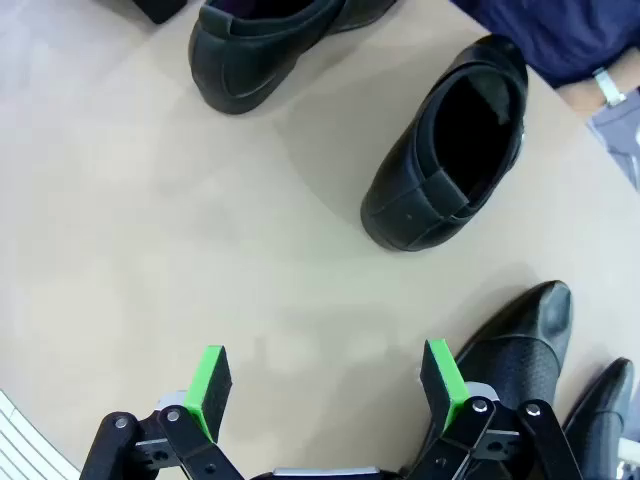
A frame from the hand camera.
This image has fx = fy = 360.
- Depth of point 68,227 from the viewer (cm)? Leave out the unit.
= 24.0
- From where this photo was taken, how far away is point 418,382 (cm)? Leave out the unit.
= 26.3
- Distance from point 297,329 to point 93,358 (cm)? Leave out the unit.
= 16.0
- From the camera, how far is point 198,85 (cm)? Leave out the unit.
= 24.3
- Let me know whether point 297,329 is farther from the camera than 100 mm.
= yep
